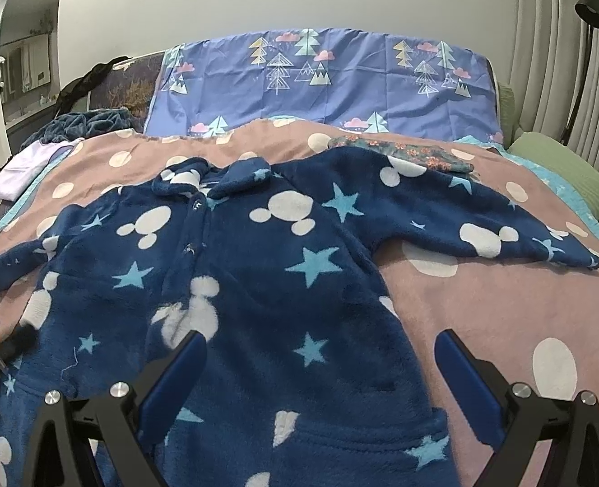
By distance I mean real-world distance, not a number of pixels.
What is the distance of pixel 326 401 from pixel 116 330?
0.189 meters

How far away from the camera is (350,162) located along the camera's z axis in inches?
13.86

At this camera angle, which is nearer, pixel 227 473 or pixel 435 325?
pixel 227 473

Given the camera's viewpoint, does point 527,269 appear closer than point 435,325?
No

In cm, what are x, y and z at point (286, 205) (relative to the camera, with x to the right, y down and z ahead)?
(-1.6, -4.8, 34.9)

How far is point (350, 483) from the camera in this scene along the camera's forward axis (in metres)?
0.114

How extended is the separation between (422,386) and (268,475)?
117 millimetres

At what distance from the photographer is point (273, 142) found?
0.680 metres

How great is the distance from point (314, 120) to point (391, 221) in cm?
78.7

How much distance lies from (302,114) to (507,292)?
3.095 ft

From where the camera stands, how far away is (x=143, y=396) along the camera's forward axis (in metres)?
0.065

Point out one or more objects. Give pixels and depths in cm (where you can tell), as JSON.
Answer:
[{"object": "navy fleece jacket", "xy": [265, 282], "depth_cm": 25.5}, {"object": "floral cloth", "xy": [405, 151], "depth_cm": 38.6}, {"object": "bed", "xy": [522, 309], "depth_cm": 20.3}, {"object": "green cushion", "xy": [578, 168]}, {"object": "blue tree-print pillow", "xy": [328, 78], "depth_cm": 93.4}]

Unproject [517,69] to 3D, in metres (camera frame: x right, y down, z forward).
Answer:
(1.132, -0.958, 0.902)

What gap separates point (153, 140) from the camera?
770 mm

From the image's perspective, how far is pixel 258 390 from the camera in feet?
0.552

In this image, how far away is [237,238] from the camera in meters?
0.308

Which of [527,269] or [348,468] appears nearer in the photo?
[348,468]

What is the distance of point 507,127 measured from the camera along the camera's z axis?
3.096ft
